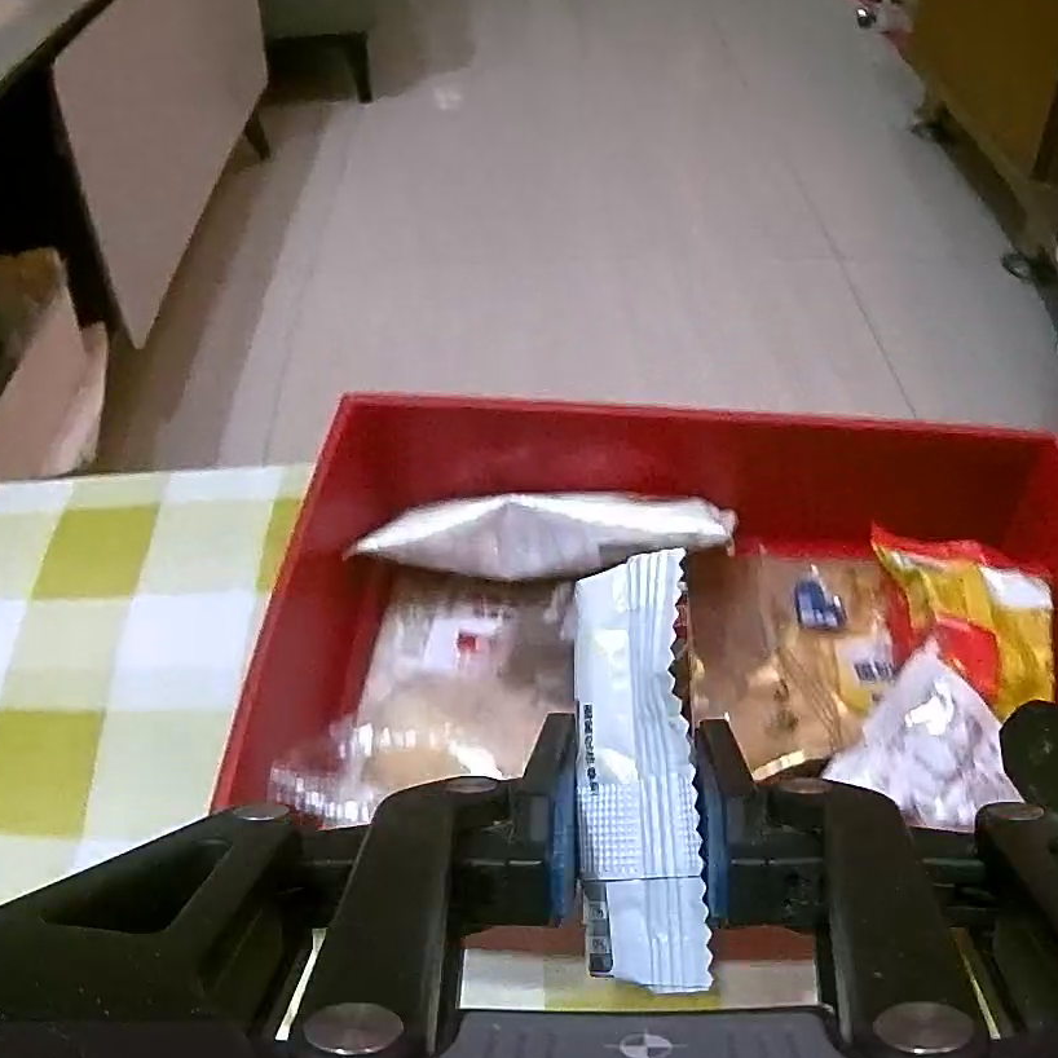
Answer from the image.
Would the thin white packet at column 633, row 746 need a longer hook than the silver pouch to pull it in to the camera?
no
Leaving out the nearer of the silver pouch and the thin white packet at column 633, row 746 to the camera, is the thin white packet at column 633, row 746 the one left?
no
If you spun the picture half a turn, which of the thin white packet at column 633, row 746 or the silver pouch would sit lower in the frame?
the silver pouch
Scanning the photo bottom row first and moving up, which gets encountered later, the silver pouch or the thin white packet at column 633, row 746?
the silver pouch
